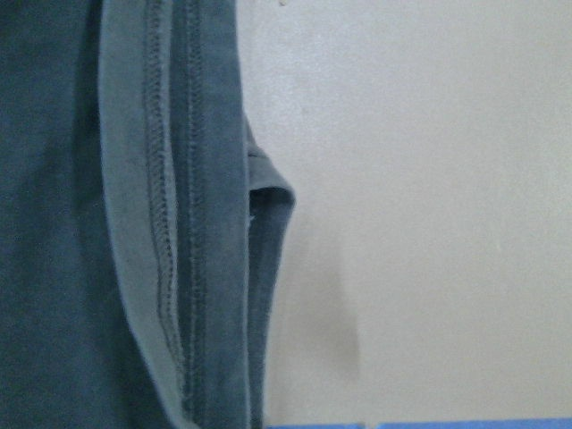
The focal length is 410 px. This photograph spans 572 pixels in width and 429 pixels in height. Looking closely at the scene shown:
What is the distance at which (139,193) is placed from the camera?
0.148 meters

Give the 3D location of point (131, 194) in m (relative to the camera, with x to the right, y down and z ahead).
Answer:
(-0.055, -0.007, 0.147)

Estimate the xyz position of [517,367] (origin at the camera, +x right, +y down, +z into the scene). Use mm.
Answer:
(118, 79, 211)

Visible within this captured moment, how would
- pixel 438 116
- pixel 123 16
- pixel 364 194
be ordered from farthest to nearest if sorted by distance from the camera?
pixel 438 116 > pixel 364 194 > pixel 123 16

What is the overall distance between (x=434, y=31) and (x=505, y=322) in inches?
6.15

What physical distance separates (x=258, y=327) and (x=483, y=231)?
130 millimetres

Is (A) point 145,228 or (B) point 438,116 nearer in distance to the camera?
(A) point 145,228

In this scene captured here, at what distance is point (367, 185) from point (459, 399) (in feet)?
0.366

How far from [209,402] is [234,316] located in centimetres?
3.1

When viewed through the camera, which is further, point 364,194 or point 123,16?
point 364,194

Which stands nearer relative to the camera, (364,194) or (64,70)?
(64,70)

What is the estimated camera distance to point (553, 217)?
233 millimetres

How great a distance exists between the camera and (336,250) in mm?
185

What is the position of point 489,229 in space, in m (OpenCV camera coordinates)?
(0.106, 0.008, 0.216)

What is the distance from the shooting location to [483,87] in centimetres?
22.6

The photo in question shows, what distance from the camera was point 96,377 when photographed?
139 millimetres

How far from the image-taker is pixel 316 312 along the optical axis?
17.8 centimetres

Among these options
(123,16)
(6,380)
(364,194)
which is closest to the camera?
(6,380)

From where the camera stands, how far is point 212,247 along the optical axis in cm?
15.4

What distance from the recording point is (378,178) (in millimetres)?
197

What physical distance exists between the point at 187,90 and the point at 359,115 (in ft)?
0.271

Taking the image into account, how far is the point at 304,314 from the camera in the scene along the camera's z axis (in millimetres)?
176

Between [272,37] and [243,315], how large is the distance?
12.2 cm
